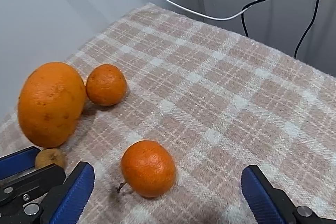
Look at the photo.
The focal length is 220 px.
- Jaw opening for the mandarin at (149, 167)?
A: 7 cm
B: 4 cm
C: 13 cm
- B
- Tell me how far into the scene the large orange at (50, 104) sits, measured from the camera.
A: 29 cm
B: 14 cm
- B
